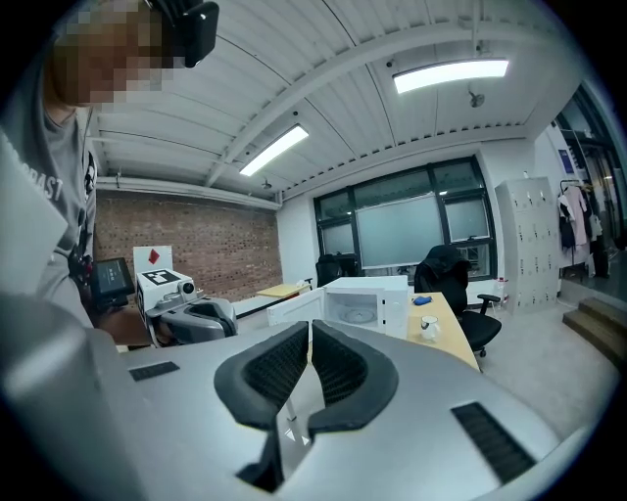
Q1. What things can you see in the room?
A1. I can see a person, a second gripper-like device, an open microwave, desks, black office chairs, lockers, windows, hanging clothes and ceiling lights.

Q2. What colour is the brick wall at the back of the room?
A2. The brick wall is reddish brown.

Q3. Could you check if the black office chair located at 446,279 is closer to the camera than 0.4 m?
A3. no

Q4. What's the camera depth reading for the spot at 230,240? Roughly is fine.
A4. I'd estimate 2.8 m.

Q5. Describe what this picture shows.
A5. A wide-angle view past a gripper's black jaws shows a person standing at the left of a room with an open white microwave, desks, chairs and lockers.

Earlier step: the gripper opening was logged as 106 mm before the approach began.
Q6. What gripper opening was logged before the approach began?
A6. The logged gripper opening was 106 mm.

